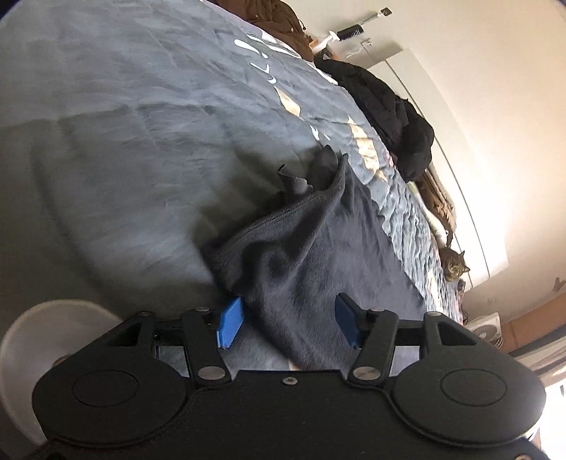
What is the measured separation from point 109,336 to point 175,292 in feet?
0.14

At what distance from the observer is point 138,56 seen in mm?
141

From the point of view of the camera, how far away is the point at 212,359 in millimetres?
65

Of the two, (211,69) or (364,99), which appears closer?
(211,69)

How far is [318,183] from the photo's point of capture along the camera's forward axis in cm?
26.8

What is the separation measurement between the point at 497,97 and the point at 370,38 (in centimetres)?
94.6

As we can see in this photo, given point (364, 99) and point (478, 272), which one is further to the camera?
point (478, 272)

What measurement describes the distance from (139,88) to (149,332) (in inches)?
5.99

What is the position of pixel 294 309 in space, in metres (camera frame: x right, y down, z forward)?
(0.003, 0.047, 0.160)

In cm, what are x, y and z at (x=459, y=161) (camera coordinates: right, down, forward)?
(107.7, -45.5, 138.2)

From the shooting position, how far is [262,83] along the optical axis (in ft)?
0.98

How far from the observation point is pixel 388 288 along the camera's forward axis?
1.138 ft

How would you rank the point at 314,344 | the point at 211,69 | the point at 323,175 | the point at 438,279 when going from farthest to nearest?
the point at 438,279, the point at 323,175, the point at 211,69, the point at 314,344

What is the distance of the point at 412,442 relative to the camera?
36 mm

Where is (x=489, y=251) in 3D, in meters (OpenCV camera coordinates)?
(1.429, 0.129, 1.496)

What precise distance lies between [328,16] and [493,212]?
5.859 ft

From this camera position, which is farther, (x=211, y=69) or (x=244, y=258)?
(x=211, y=69)

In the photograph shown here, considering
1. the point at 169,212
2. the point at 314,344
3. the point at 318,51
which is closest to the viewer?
the point at 169,212

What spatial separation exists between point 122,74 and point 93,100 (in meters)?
0.04

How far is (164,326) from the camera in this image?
0.286 ft

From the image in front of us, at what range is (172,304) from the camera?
10.9cm

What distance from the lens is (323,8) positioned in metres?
1.37

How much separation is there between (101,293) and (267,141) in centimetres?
19.5
